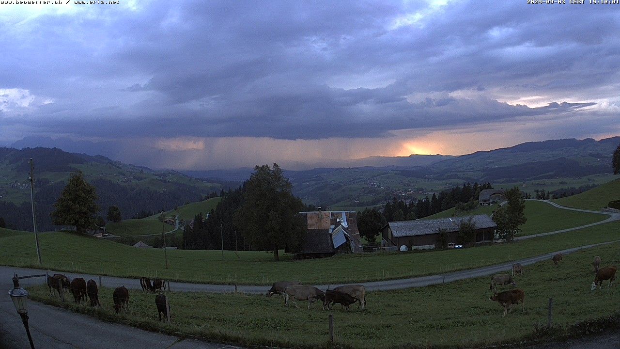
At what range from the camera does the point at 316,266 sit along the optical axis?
137 ft

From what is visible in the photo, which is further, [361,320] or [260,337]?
[361,320]

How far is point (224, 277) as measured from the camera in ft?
109

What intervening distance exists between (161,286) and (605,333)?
919 inches

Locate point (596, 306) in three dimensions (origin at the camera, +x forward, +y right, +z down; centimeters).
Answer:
(1502, 1173, 538)

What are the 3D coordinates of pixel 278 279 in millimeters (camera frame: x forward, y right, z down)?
(31500, -2682, 9042)

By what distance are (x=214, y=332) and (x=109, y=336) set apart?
4094 mm

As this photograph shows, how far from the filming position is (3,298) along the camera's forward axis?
62.0 ft

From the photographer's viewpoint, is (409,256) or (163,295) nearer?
(163,295)

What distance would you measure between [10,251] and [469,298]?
44276 millimetres

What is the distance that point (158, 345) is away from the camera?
12234mm

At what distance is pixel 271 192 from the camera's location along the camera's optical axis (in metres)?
54.2

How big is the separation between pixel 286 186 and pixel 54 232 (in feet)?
112

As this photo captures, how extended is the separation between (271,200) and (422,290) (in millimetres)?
31083

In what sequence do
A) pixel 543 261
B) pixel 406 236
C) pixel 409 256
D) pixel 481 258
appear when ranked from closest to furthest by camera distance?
pixel 543 261 < pixel 481 258 < pixel 409 256 < pixel 406 236

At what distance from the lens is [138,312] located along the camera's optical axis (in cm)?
1553

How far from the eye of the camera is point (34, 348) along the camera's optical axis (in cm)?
1164

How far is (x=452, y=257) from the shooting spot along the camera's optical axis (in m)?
43.4

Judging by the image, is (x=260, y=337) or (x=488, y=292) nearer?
(x=260, y=337)

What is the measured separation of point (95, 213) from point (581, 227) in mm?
78899

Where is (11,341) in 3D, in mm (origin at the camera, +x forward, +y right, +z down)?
(13125, -10662, 5950)

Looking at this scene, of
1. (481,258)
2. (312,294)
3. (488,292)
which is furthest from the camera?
(481,258)

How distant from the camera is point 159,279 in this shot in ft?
78.8
